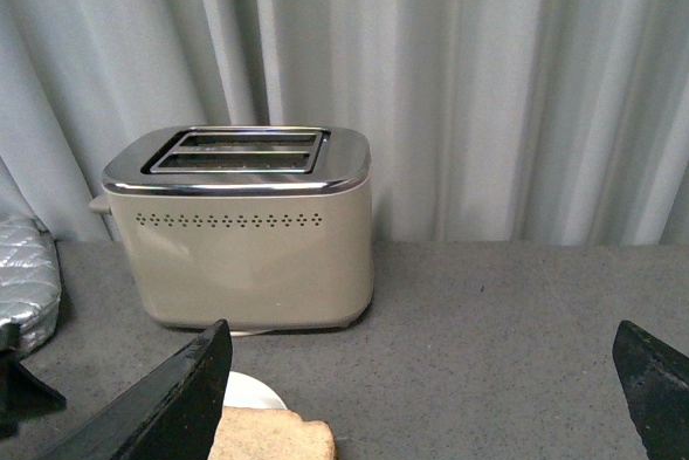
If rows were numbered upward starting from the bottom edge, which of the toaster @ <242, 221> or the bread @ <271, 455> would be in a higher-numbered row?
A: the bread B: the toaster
B: the toaster

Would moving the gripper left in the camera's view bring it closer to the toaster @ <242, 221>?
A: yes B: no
A: yes

